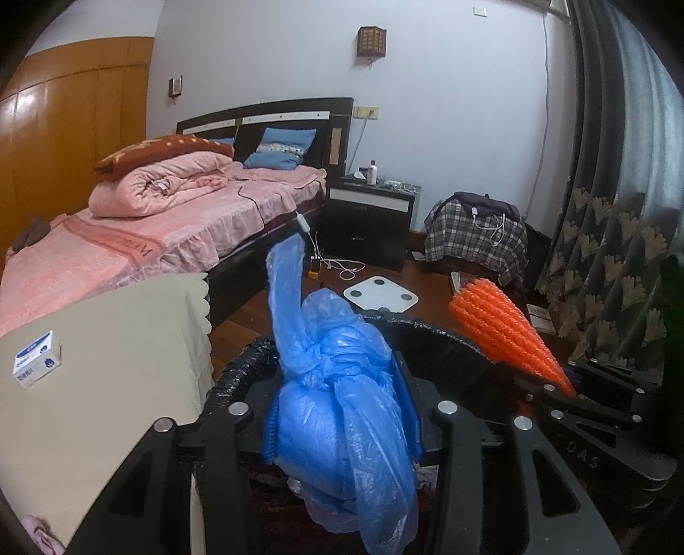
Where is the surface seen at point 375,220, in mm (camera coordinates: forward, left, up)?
(1393, -185, 383)

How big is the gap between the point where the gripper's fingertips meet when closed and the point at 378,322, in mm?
186

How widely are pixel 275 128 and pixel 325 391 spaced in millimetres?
2008

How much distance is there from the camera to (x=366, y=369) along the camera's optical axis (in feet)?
0.340

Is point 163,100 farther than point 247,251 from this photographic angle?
Yes

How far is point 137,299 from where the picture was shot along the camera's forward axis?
0.334m

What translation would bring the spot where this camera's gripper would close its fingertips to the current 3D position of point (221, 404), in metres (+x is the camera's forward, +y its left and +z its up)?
(0.051, 0.098, -0.057)

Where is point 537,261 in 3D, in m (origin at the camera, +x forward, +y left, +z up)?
(1.229, -1.156, 0.174)

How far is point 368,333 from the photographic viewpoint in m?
0.118

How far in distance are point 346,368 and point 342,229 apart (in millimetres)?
1444

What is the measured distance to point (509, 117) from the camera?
3.636ft

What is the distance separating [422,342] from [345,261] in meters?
1.268

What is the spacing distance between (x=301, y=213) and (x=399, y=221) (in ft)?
1.774

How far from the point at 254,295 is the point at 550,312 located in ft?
5.436

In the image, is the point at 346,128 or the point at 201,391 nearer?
the point at 201,391

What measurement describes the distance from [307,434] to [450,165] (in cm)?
172.8

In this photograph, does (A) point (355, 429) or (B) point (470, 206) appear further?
(B) point (470, 206)

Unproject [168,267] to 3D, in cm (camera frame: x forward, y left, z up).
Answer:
(72.5, 57.4, 7.9)

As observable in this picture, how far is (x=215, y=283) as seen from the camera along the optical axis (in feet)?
3.059

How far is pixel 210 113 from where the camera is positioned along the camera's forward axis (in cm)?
175.4

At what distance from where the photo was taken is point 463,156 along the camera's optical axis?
1.355 meters

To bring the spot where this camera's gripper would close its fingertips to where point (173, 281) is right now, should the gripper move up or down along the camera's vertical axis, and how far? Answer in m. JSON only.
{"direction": "up", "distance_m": 0.052}

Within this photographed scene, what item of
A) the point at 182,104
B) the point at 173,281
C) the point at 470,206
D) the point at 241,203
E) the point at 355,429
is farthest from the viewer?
the point at 182,104

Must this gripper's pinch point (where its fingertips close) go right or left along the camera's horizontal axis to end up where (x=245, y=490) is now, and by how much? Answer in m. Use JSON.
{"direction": "left", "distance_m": 0.022}

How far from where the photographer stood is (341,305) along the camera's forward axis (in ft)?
0.404

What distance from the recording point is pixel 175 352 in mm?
270

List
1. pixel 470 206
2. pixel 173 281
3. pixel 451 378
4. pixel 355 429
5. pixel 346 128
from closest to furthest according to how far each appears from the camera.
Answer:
1. pixel 355 429
2. pixel 451 378
3. pixel 173 281
4. pixel 470 206
5. pixel 346 128
